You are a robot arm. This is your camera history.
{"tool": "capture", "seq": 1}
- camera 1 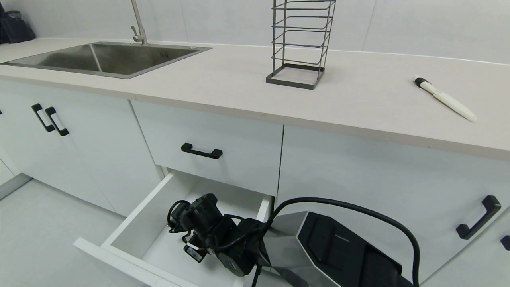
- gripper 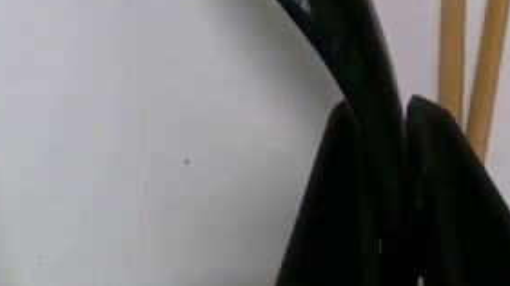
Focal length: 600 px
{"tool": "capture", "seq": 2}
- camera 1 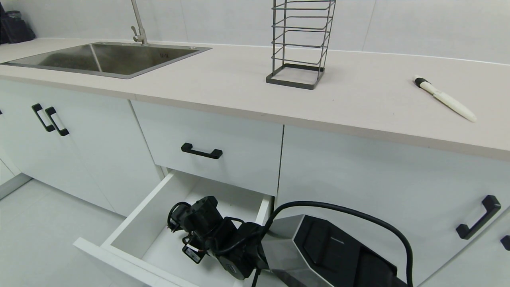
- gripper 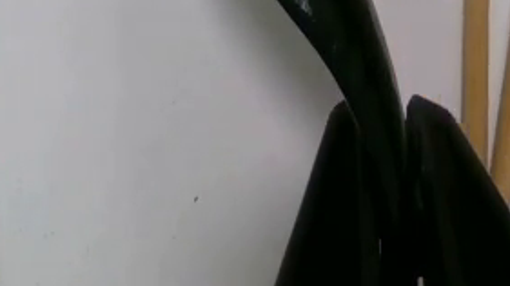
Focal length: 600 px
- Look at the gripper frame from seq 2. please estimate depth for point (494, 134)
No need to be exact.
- approx. 0.15 m
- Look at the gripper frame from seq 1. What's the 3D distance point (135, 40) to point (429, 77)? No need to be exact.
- approx. 0.08 m
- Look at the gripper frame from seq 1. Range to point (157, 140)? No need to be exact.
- approx. 0.17 m
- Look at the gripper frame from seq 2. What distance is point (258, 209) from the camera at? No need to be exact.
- approx. 0.16 m
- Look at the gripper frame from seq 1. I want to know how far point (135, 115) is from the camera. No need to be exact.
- approx. 0.17 m
